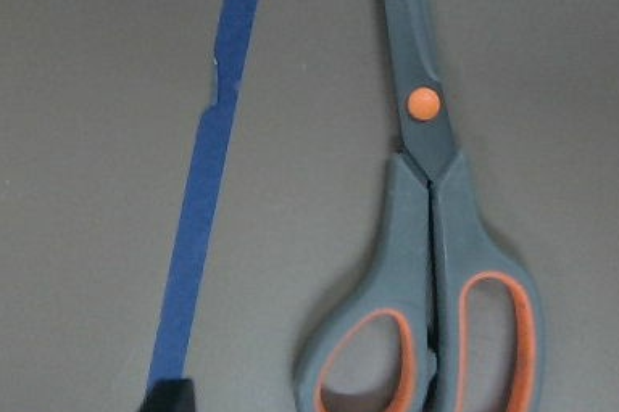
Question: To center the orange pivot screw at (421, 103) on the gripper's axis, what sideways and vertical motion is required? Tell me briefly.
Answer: Move 0.5cm to the right and 5.5cm up.

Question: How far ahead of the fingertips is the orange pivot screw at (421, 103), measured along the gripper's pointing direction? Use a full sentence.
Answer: The approach-axis offset between the TCP and the orange pivot screw at (421, 103) is 7.1cm.

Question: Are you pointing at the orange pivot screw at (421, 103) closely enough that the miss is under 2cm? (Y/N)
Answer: N

